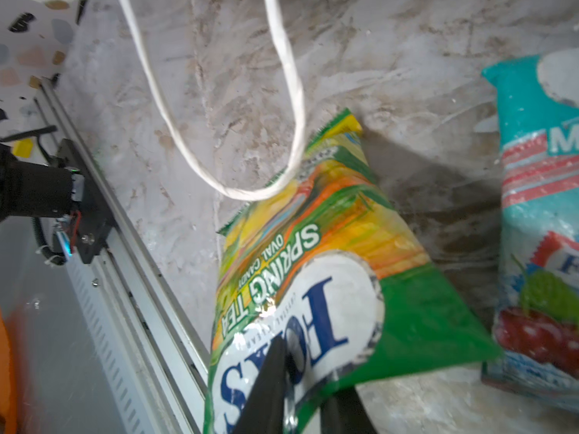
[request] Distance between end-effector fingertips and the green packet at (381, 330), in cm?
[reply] 3.7cm
